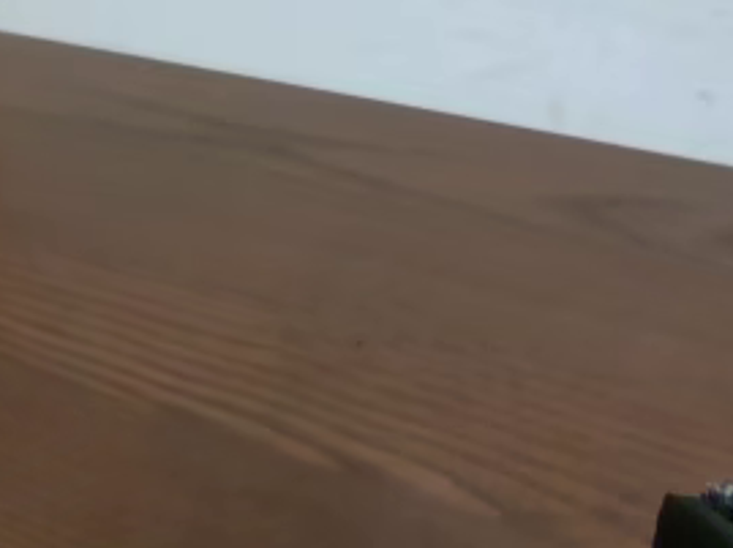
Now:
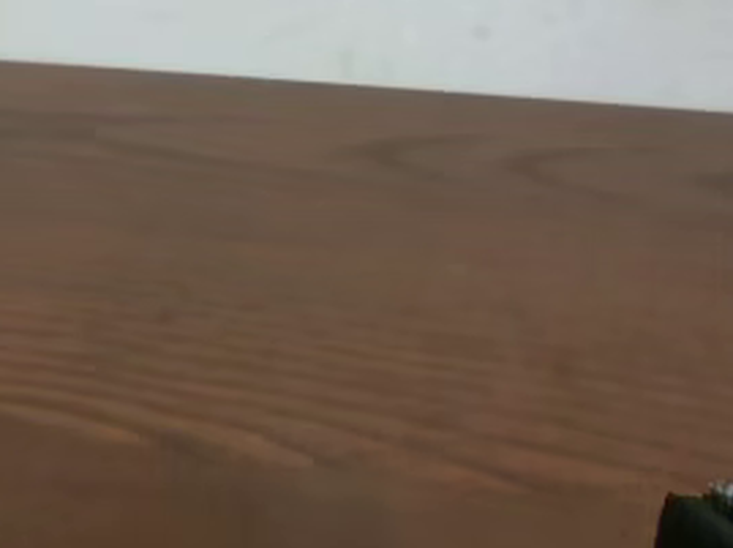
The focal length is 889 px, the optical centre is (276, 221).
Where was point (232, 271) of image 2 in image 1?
[428, 308]
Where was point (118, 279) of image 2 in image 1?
[315, 299]
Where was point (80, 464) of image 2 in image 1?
[269, 476]
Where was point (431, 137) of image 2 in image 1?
[640, 198]
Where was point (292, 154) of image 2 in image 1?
[494, 197]
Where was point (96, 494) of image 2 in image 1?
[284, 508]
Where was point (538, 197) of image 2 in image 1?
out of view
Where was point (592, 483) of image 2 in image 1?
out of view
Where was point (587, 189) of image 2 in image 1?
out of view
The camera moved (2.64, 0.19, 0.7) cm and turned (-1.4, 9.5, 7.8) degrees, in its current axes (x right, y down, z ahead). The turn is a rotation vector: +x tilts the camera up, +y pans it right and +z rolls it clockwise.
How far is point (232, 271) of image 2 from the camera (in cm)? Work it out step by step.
Same point in image 1: (428, 308)
Lens distortion: small
Corrected for the turn = (428, 308) rotated by (1.4, -9.5, -7.8) degrees = (288, 274)
Parallax in x = 288 − 232 = 56 px
Pixels from centre = 288 − 276 = 12 px
Depth = (focal length × move right − pixels from centre × move ahead) / parallax = (889 × 2.64 − 12 × 0.7) / 56 = (2346.96 − 8.4) / 56 = 2338.56 / 56 = 41.8 cm
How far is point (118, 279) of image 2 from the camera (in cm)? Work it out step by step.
Same point in image 1: (315, 299)
Lens distortion: small
Corrected for the turn = (315, 299) rotated by (1.4, -9.5, -7.8) degrees = (176, 282)
Parallax in x = 176 − 118 = 58 px
Pixels from centre = 176 − 276 = -100 px
Depth = (focal length × move right − pixels from centre × move ahead) / parallax = (889 × 2.64 − (-100) × 0.7) / 58 = (2346.96 − (-70)) / 58 = 2416.96 / 58 = 41.7 cm
